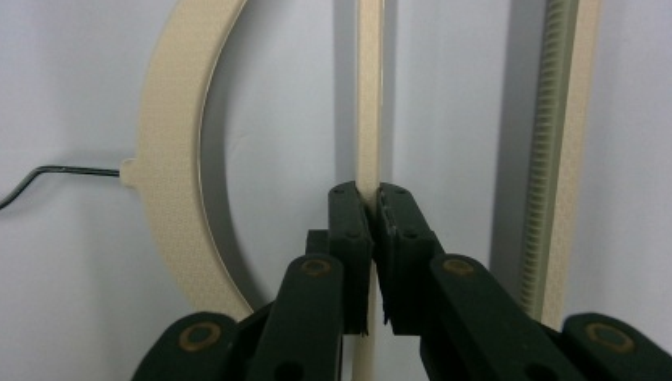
Q1. How far from the camera would you say the ribbed bar is? Tell me briefly.
A1. The camera is 0.085 meters from the ribbed bar.

